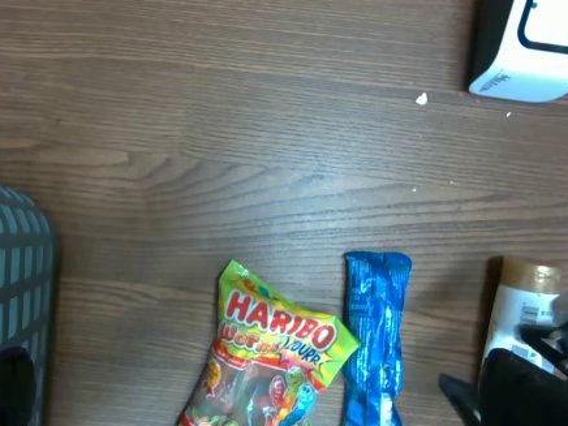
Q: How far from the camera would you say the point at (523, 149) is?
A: Approx. 44.1 centimeters
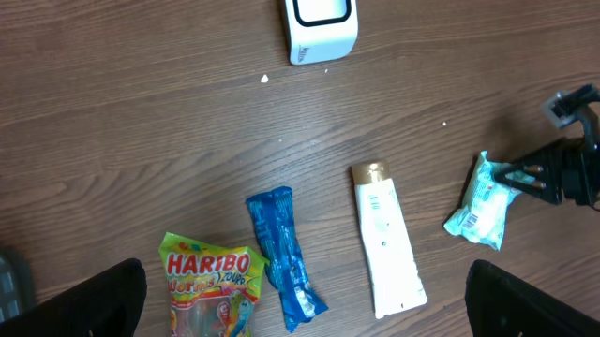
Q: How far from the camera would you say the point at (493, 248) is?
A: Approx. 45.5 centimeters
